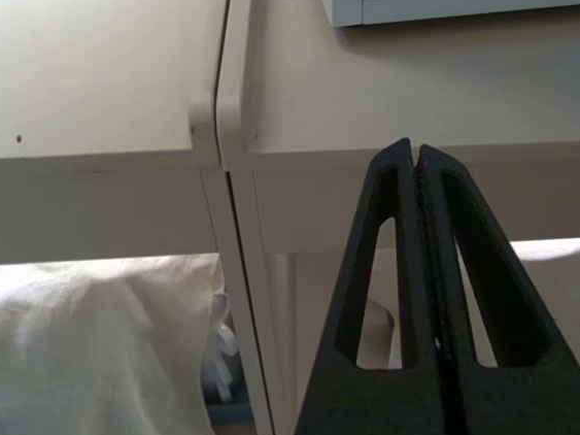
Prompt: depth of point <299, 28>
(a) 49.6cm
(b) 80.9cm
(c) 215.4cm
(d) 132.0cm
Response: a

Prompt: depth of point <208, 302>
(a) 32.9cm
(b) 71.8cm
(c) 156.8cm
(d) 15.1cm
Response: b

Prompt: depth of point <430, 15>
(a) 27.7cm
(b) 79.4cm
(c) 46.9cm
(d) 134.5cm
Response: c

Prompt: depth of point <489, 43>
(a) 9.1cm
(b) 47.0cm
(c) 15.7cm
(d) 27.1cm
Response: b

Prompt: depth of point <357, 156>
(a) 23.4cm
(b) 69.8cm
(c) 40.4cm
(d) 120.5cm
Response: c

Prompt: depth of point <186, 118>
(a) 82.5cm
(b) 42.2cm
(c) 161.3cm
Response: b

